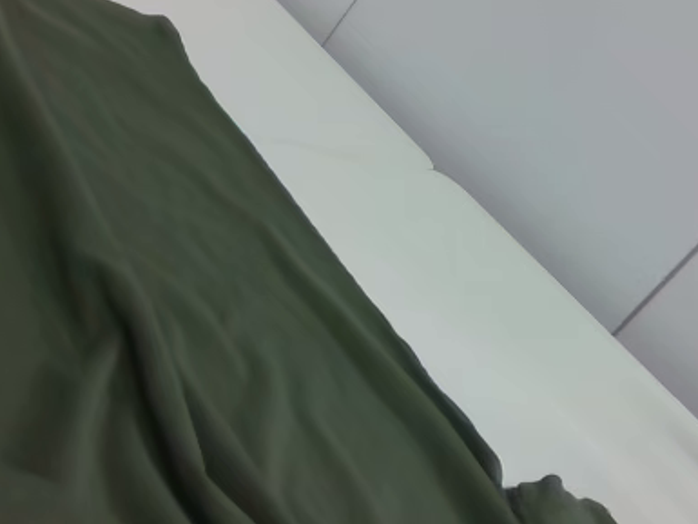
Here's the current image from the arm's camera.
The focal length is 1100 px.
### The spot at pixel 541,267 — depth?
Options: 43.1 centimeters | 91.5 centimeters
91.5 centimeters

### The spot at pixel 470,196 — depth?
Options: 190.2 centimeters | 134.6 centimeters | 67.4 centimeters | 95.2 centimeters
95.2 centimeters

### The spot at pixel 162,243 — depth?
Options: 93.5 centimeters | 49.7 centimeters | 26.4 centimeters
49.7 centimeters

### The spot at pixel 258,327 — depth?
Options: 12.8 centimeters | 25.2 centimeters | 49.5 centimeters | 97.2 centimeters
49.5 centimeters

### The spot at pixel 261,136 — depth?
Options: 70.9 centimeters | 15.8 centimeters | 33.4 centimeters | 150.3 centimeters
70.9 centimeters

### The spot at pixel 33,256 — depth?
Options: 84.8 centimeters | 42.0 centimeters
42.0 centimeters

